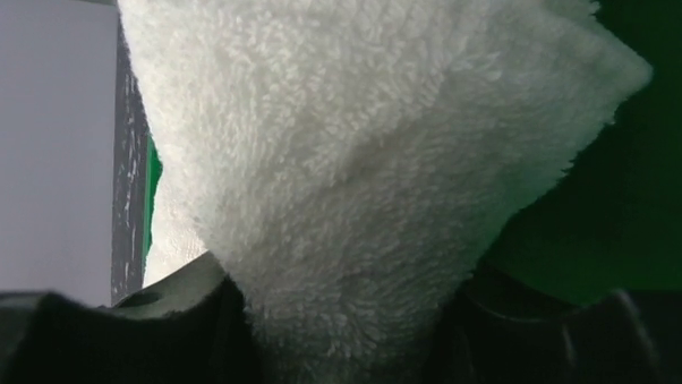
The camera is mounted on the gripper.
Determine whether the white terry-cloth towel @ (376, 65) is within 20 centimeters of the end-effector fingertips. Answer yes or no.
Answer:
yes
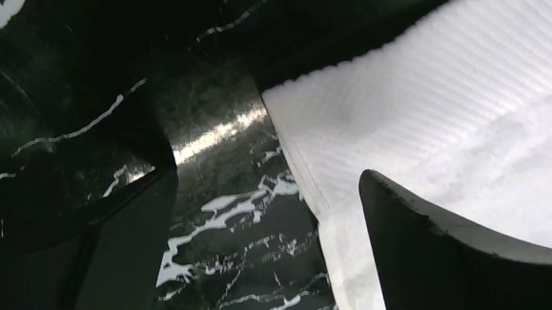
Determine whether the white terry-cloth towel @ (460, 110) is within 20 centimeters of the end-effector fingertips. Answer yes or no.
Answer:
yes
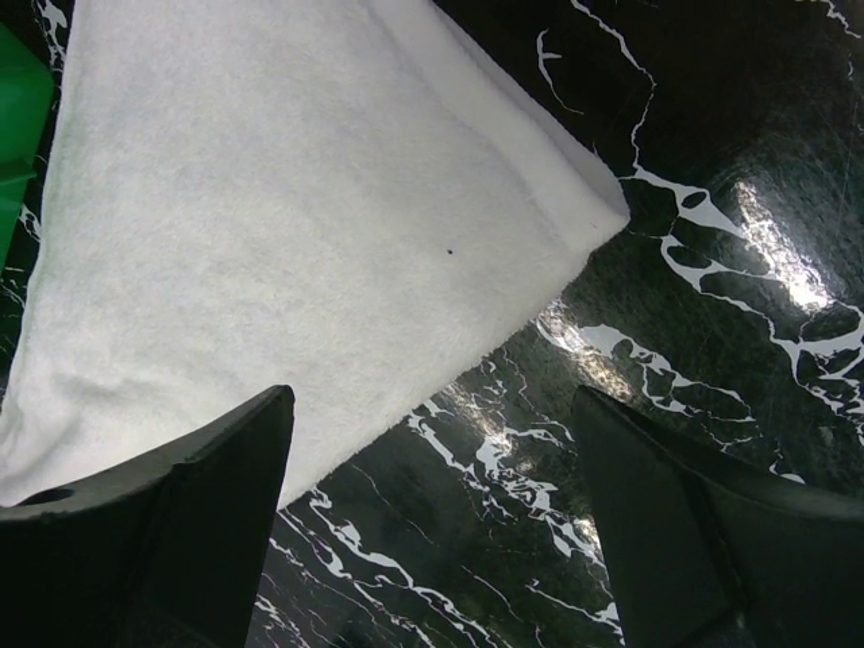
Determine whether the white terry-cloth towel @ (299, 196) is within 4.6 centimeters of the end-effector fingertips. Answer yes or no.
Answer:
no
